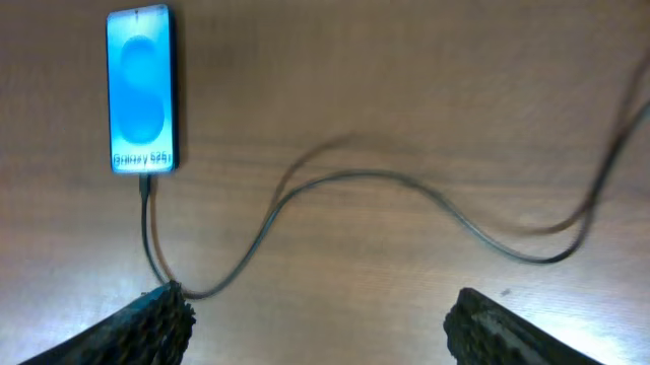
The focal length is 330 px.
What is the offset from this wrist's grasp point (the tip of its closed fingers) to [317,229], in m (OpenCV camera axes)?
(-0.004, 0.009, 0.202)

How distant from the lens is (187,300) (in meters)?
0.33

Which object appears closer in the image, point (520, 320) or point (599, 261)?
point (520, 320)

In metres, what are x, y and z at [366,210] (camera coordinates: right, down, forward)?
(0.038, 0.025, 0.287)

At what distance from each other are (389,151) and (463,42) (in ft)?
0.35

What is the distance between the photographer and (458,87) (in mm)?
270

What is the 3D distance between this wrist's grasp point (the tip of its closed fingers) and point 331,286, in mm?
208

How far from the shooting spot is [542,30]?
257 millimetres

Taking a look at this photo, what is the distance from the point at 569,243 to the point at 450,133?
4.91 inches

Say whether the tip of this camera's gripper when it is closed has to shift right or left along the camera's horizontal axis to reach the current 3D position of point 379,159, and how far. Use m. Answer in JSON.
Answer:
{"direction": "right", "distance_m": 0.049}

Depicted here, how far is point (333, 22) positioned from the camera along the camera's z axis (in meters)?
0.29

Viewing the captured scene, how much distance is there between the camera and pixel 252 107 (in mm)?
310

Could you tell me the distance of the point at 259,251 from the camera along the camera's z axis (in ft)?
1.01

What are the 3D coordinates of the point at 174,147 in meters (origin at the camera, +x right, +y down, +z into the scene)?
(-0.144, -0.033, 0.320)

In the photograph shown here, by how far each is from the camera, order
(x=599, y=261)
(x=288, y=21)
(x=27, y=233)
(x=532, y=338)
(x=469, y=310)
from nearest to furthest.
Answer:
1. (x=532, y=338)
2. (x=469, y=310)
3. (x=599, y=261)
4. (x=288, y=21)
5. (x=27, y=233)

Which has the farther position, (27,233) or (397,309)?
(27,233)

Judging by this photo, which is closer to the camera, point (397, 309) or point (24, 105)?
point (397, 309)

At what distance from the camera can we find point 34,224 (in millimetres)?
367

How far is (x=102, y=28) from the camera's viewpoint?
1.138ft

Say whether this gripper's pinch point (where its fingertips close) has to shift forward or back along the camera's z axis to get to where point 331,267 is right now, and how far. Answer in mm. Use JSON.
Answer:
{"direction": "forward", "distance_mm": 199}

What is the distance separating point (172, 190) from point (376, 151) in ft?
0.67

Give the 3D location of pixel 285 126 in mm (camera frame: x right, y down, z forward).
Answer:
(-33, -51, 303)

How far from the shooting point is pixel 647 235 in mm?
243

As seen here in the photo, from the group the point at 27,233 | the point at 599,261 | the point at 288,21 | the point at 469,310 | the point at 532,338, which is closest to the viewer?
the point at 532,338

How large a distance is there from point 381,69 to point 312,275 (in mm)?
192

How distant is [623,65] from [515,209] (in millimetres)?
132

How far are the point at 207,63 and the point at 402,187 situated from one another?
0.721 ft
